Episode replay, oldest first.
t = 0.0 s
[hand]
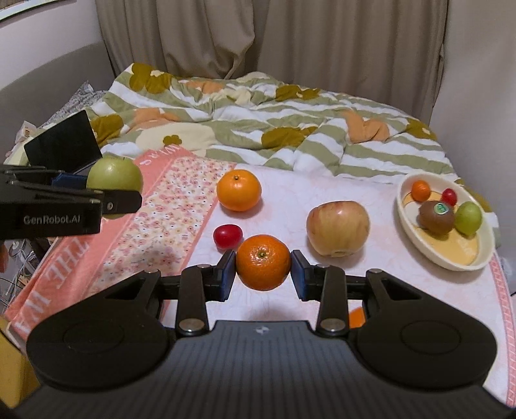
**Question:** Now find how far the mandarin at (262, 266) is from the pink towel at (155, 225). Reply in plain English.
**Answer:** That's roughly 23.1 cm.

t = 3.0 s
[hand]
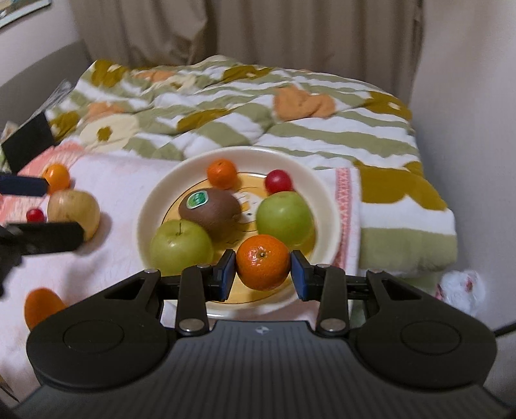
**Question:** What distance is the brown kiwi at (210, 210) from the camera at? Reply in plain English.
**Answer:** Depth: 21.0 cm.

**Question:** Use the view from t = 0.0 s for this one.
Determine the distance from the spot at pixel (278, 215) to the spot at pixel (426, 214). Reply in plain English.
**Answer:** Around 21.6 cm, point to point.

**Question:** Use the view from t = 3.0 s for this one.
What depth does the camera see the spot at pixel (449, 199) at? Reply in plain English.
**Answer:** Looks like 62.1 cm.

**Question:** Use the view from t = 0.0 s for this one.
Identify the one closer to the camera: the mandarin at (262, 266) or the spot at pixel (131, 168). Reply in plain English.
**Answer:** The mandarin at (262, 266) sits closer.

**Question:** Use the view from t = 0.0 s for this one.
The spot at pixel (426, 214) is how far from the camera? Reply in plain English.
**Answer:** About 28.5 cm from the camera.

